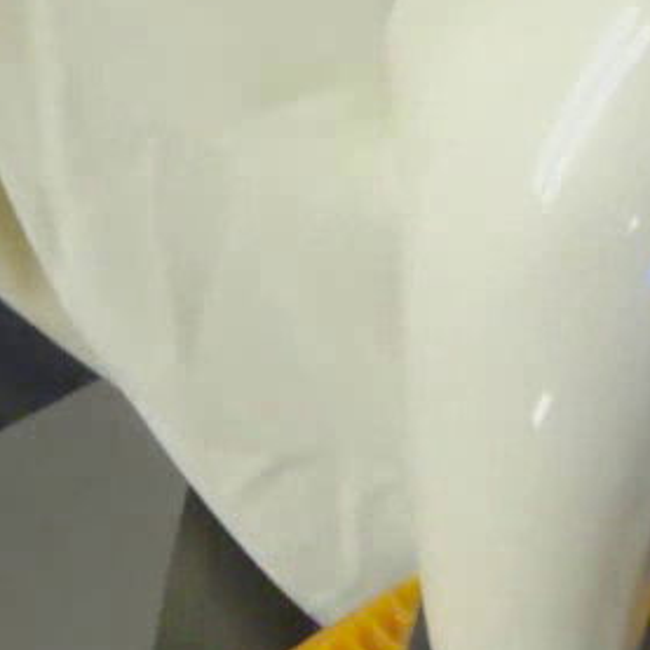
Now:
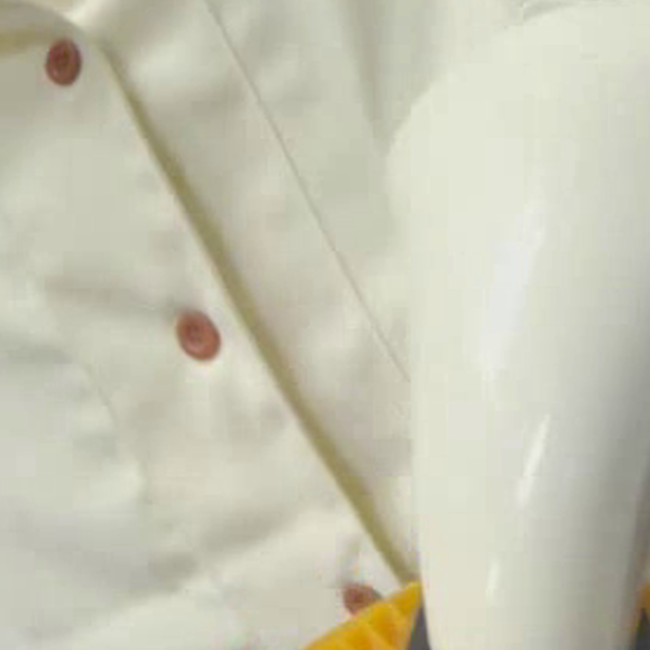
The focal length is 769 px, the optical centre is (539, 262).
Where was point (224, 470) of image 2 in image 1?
out of view
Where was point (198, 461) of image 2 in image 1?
out of view
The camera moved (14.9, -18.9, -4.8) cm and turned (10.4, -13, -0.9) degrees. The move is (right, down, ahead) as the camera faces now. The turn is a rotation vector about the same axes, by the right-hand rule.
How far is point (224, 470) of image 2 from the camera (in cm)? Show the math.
In image 1: out of view, so can't triangulate
Estimated depth ≈ 19.9 cm
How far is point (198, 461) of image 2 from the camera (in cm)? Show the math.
In image 1: out of view, so can't triangulate
Estimated depth ≈ 20.0 cm
